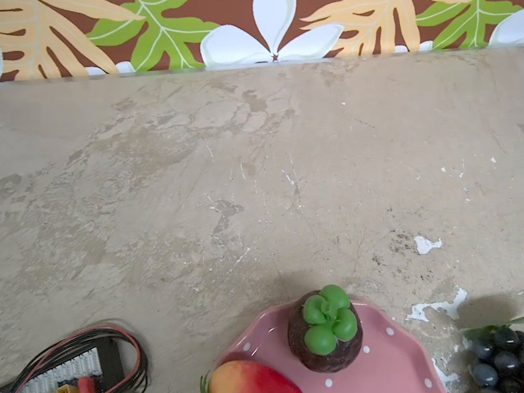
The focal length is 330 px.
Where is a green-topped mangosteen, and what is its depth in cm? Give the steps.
Pixel: (326, 335)
Endpoints: (308, 293), (339, 370)
Apparent size = √((339 - 308)² + (370 - 293)²) = 83 px
Physical size ≈ 6.0 cm
Distance = focal length · physical size / apparent size = 330 · 6.0 / 83 = 23.9 cm
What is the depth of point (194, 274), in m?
0.332
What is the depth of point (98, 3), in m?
0.446
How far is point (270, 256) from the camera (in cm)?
34.6
